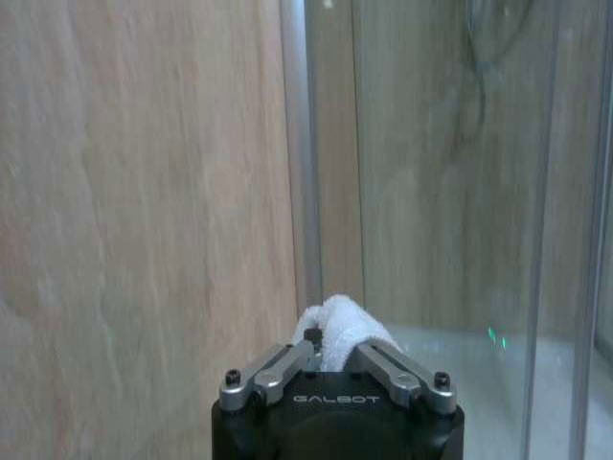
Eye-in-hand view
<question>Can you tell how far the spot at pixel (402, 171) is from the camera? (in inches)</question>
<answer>about 20.7 inches</answer>
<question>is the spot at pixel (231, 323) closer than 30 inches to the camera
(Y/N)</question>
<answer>Y</answer>
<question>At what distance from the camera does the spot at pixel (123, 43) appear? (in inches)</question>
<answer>about 9.5 inches</answer>
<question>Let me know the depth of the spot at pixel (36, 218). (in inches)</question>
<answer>about 7.5 inches</answer>
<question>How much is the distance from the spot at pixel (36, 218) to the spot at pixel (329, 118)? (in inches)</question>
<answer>about 17.1 inches</answer>
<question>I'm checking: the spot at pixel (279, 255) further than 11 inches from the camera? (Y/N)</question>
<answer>Y</answer>
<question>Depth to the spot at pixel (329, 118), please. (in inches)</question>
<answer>about 21.6 inches</answer>
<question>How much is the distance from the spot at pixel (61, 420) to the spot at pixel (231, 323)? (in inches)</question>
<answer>about 7.8 inches</answer>
